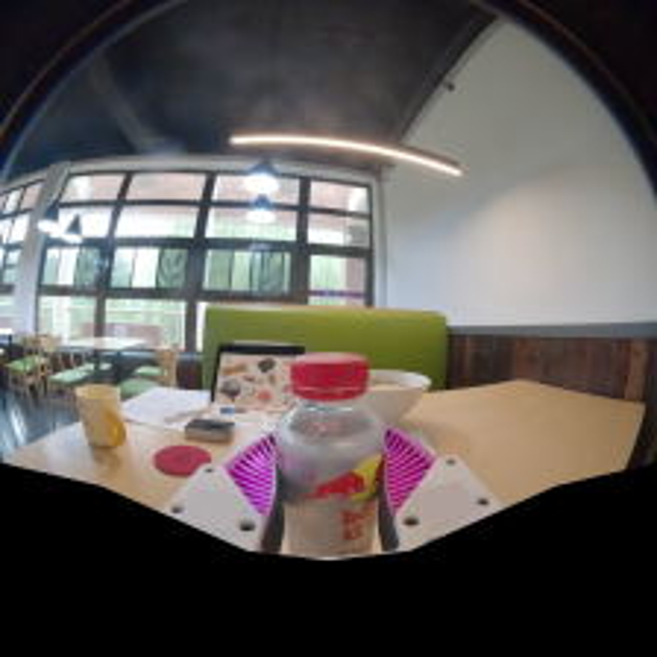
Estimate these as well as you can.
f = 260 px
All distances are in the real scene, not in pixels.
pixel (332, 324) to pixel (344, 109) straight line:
2.5 metres
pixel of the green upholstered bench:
(324, 341)
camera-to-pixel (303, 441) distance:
0.1 metres
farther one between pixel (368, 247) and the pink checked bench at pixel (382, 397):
Not in frame
